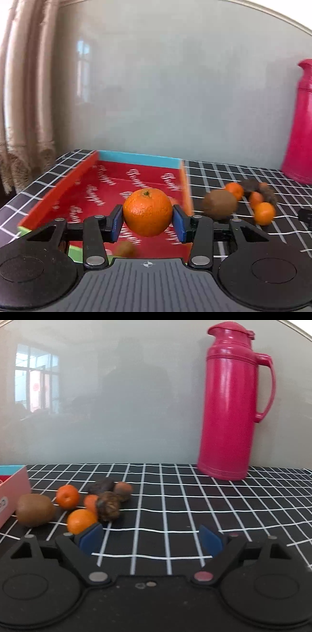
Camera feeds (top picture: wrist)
Operator: Estimate how far from the lens the small brown fruit at [125, 248] is.
Robot: Approximately 0.177 meters.
Operator: What's the minimum gripper opening that fits around the orange tangerine at [148, 211]?
Robot: roughly 0.036 meters
Operator: What is the Euclidean distance between the kiwi at [220, 204] and the orange tangerine at [148, 211]?
Robot: ~0.164 meters
